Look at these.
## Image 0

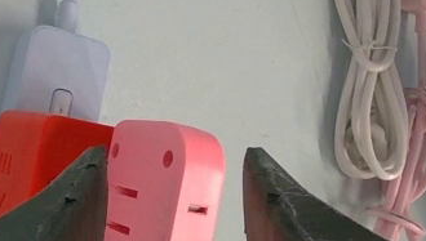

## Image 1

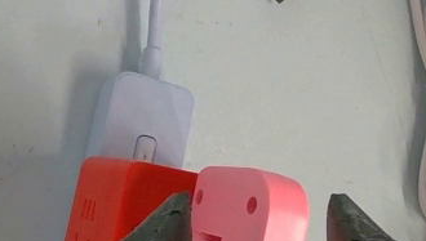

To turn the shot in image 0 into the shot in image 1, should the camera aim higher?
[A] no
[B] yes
[B] yes
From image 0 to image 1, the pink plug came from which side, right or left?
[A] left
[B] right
[A] left
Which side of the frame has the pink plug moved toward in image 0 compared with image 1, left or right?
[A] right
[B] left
[B] left
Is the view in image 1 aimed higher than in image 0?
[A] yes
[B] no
[A] yes
